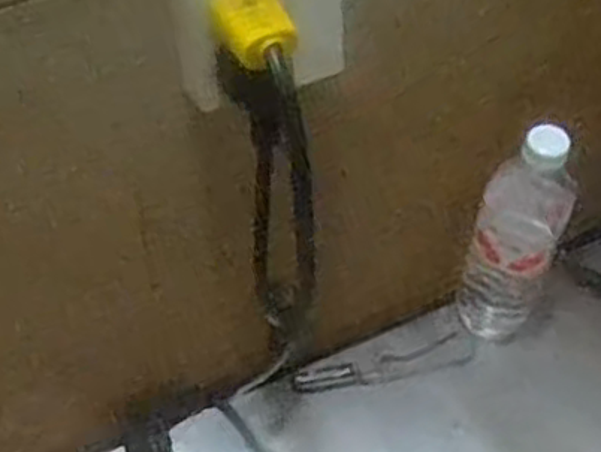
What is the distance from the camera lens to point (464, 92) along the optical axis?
3.232 feet

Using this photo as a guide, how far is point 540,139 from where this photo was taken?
666 mm

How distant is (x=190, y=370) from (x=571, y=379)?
334 mm

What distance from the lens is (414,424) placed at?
0.782 metres

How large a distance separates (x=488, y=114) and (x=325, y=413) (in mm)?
400

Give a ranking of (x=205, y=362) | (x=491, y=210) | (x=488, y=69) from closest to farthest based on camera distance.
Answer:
1. (x=491, y=210)
2. (x=205, y=362)
3. (x=488, y=69)

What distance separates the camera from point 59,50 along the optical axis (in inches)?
28.38

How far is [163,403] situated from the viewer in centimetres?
76.5

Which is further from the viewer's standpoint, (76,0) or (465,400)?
(465,400)

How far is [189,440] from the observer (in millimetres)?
761

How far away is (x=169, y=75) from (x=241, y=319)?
0.221 metres

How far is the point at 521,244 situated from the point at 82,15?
0.388 meters

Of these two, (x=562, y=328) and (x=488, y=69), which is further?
(x=488, y=69)

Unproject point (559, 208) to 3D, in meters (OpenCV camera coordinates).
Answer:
(0.206, -0.013, 0.733)

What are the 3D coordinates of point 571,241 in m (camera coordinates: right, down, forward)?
(0.267, 0.016, 0.911)

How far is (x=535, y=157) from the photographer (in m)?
0.667

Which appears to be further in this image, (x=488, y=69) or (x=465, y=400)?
(x=488, y=69)

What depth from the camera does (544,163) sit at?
0.664m

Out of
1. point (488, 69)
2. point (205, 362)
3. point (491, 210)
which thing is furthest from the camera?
point (488, 69)

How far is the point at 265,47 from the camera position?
45.0cm

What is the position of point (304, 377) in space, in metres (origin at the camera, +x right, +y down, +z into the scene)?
(0.003, 0.134, 0.806)

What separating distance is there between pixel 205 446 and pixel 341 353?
15.1 cm

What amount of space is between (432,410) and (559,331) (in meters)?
0.144
